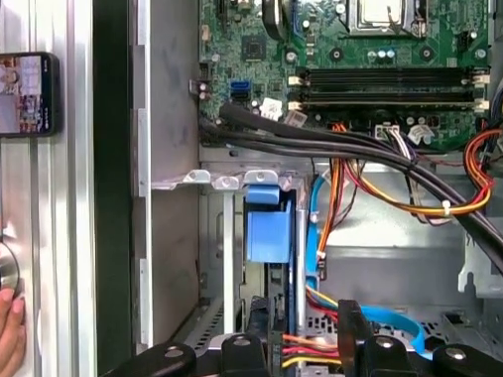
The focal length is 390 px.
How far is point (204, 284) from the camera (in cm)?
36.4
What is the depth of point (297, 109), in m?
0.327
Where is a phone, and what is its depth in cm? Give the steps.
Position in the image: (11, 89)
Endpoints: (12, 54), (12, 137)
Size in the image = 137 − 54 = 83 px
Physical size ≈ 8.0 cm
Depth = focal length × physical size ÷ size in the image = 390 × 8.0 ÷ 83 = 37.6 cm
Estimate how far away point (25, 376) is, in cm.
39.3
